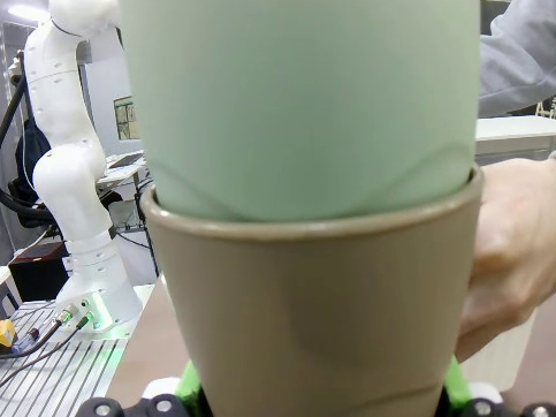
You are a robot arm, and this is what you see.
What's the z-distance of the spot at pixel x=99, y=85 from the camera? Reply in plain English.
Approximately 5.36m.

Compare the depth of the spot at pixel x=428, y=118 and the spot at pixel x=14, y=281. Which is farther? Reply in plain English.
the spot at pixel x=14, y=281

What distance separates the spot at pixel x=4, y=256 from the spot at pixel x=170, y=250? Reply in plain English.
Straight line: 4.54m.

